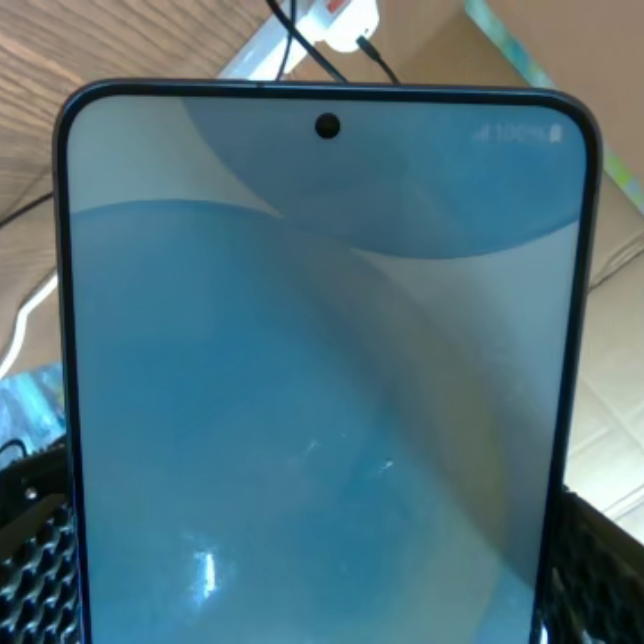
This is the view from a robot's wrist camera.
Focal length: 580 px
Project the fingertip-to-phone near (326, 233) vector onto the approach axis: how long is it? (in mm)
6 mm.
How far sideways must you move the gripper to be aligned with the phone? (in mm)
5 mm right.
